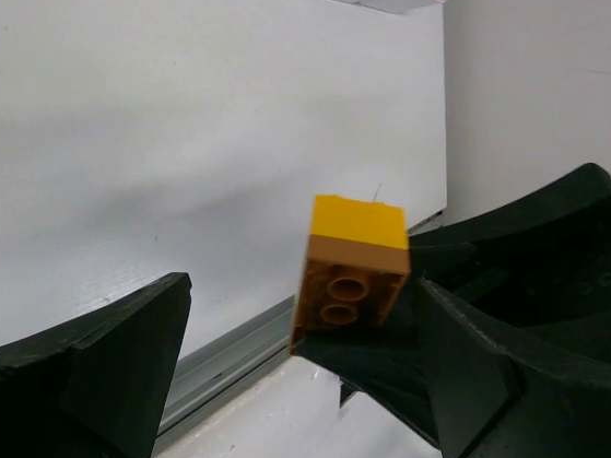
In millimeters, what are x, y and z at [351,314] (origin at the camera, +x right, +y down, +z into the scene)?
(16, 30, 152)

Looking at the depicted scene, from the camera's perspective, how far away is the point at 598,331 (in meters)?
0.127

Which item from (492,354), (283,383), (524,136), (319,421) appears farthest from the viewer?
(524,136)

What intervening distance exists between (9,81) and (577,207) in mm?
305

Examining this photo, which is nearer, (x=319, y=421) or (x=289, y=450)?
(x=289, y=450)

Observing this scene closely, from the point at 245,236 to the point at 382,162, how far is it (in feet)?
0.826

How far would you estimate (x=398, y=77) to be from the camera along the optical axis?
23.10 inches

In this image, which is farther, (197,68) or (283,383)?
(283,383)

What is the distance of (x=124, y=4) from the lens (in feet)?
0.996

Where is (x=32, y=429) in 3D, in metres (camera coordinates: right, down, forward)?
(-0.044, 0.032, 0.069)

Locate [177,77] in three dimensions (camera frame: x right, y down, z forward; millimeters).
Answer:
(-100, -119, 339)

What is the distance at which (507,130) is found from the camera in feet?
2.264

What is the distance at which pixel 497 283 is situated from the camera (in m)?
0.185

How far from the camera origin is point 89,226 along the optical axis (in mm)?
300

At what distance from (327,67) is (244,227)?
0.206 metres

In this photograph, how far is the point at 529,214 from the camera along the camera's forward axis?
16.6 cm

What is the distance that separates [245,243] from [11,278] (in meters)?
0.190

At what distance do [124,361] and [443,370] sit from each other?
79 mm

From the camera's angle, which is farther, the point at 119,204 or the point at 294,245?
the point at 294,245

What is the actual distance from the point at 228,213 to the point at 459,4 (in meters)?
0.552

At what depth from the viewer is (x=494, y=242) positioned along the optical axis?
16.8 centimetres

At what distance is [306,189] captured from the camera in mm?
467

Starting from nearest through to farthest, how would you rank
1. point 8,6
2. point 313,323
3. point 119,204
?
point 313,323 < point 8,6 < point 119,204
